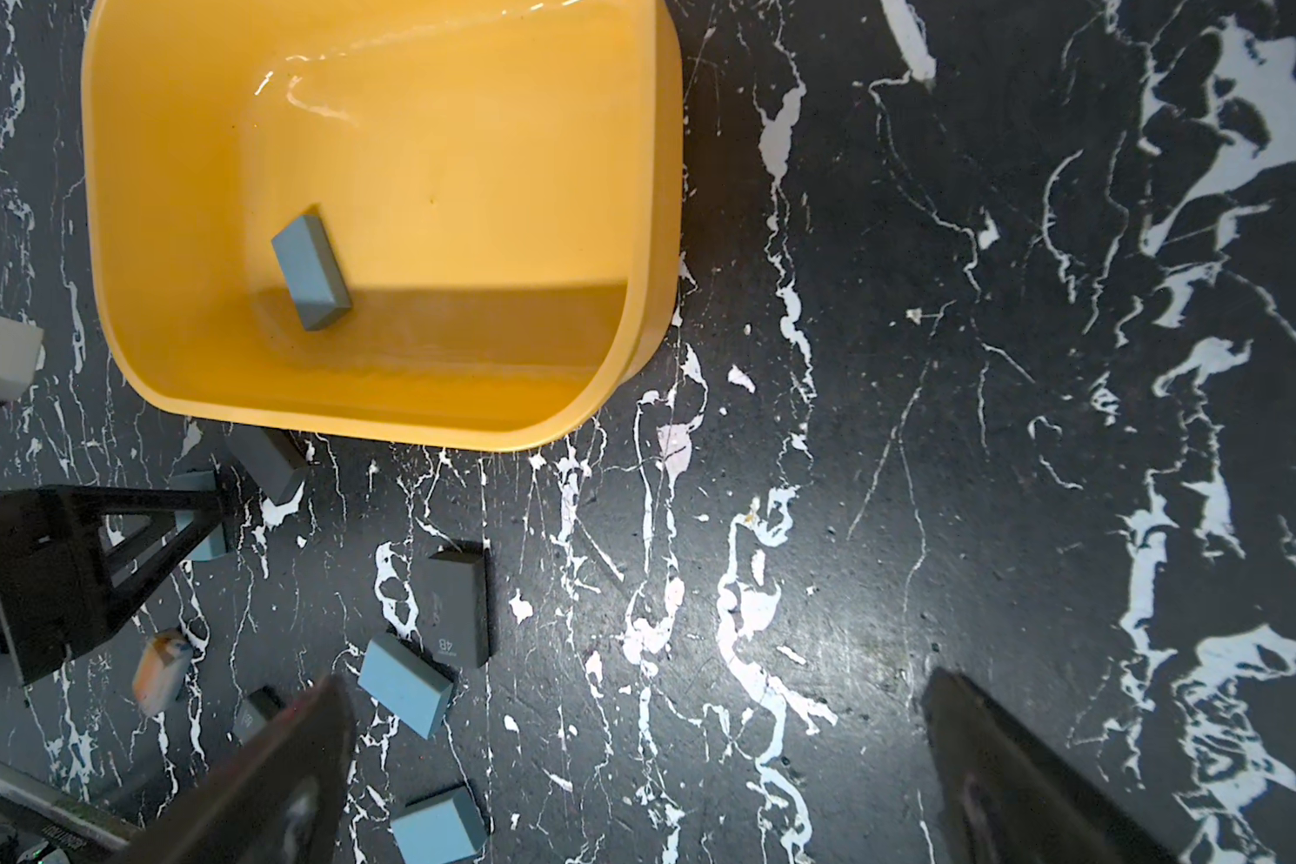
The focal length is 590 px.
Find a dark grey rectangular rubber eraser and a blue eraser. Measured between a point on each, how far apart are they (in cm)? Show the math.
Dark grey rectangular rubber eraser: at (452, 573), depth ≈ 25.1 cm
Blue eraser: at (405, 686), depth ≈ 26.6 cm
Offset across the image ≈ 5.9 cm
Depth offset = 26.6 - 25.1 = 1.5 cm
Distance = √(offset across the image² + depth offset²) = √(5.9² + 1.5²) = 6.1 cm
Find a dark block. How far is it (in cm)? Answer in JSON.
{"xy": [266, 450], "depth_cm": 28.9}
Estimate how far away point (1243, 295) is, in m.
0.16
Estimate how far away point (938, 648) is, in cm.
19.1
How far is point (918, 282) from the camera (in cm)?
18.6
